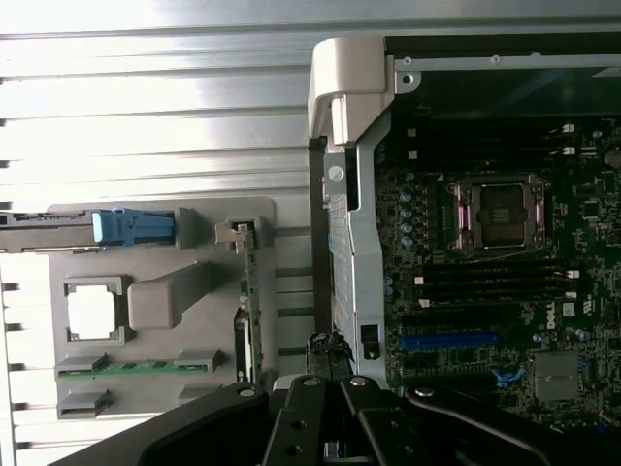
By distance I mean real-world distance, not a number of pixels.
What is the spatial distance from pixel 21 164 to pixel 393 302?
0.386 m

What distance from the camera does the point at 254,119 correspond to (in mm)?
373

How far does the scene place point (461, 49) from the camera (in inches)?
8.18

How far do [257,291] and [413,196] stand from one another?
0.556 ft

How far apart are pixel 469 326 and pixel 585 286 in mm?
122

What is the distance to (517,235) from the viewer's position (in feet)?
1.187

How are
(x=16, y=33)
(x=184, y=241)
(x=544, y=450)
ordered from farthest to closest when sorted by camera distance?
(x=16, y=33), (x=184, y=241), (x=544, y=450)

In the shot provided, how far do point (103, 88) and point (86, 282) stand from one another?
18.8 cm

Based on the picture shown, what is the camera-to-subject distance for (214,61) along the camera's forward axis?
0.369 metres

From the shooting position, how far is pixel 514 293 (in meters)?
0.364

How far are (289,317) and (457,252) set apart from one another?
0.572ft

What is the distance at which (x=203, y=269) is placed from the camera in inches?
13.75

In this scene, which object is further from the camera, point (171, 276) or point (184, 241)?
point (184, 241)

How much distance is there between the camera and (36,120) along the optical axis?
37.0 centimetres

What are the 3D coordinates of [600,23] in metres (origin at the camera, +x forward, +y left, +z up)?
(0.373, -0.286, 0.211)

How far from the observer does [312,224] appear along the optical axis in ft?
1.183

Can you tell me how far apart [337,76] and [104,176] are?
0.273m

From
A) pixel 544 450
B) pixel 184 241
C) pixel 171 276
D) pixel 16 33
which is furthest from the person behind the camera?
pixel 16 33

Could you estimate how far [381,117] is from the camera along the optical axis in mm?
221

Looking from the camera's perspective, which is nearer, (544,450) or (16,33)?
(544,450)

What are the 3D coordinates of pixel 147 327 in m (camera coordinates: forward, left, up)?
(0.233, 0.099, -0.055)

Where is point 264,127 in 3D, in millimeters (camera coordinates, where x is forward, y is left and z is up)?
(374, 44, 107)

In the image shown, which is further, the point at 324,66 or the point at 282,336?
the point at 282,336
